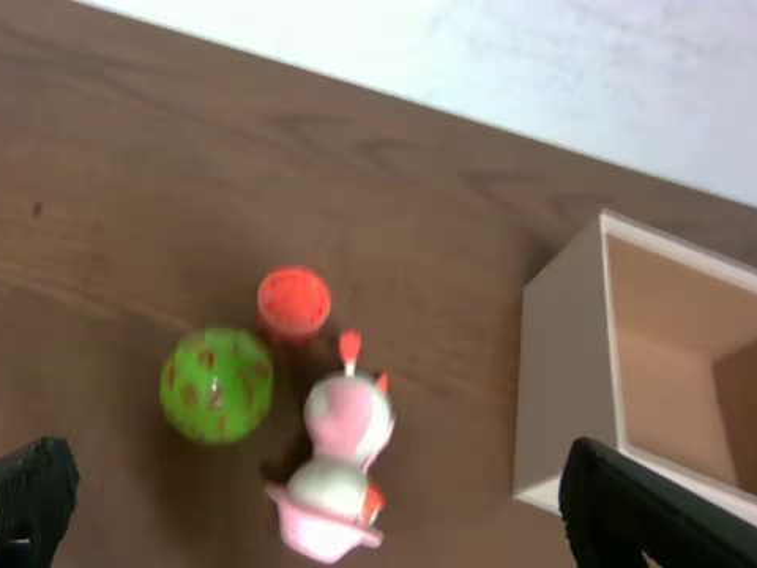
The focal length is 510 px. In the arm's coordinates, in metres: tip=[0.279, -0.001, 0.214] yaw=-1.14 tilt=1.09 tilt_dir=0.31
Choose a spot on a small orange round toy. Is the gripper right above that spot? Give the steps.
Small orange round toy: at (294, 294)
Where the gripper would land: below the image
Gap right in the image ≈ 0.038 m
Gap up in the image ≈ 0.178 m
Image right, in the arm's axes = (cos(yaw), sin(yaw)) = (cos(-1.14), sin(-1.14)) = (0.418, -0.909)
Image up, in the arm's axes = (-sin(yaw), cos(yaw)) = (0.909, 0.418)
Move = gap right * image right + gap up * image up = 0.038 * (0.418, -0.909) + 0.178 * (0.909, 0.418) = (0.178, 0.040) m
Goal = tip + move = (0.279, -0.001) + (0.178, 0.040) = (0.457, 0.039) m
Length of the move = sqrt(0.178^2 + 0.040^2) = 0.182 m
Lined up (within 0.02 m)? 0.182 >= 0.02, so no
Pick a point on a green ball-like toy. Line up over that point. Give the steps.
Green ball-like toy: at (220, 369)
Where the gripper would land: below the image
Gap right in the image ≈ -0.009 m
Gap up in the image ≈ 0.095 m
Image right, in the arm's axes = (cos(yaw), sin(yaw)) = (cos(-1.14), sin(-1.14)) = (0.418, -0.909)
Image up, in the arm's axes = (-sin(yaw), cos(yaw)) = (0.909, 0.418)
Move = gap right * image right + gap up * image up = -0.009 * (0.418, -0.909) + 0.095 * (0.909, 0.418) = (0.083, 0.048) m
Goal = tip + move = (0.279, -0.001) + (0.083, 0.048) = (0.362, 0.047) m
Length of the move = sqrt(0.083^2 + 0.048^2) = 0.096 m
Lined up before the move (within 0.02 m)? 0.096 >= 0.02, so no
